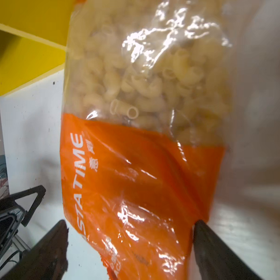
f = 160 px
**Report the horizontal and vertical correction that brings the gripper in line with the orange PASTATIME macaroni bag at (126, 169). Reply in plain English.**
0.2 cm left and 1.9 cm up in the gripper's frame.

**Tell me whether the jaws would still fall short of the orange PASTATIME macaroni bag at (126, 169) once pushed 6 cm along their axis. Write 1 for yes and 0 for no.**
0

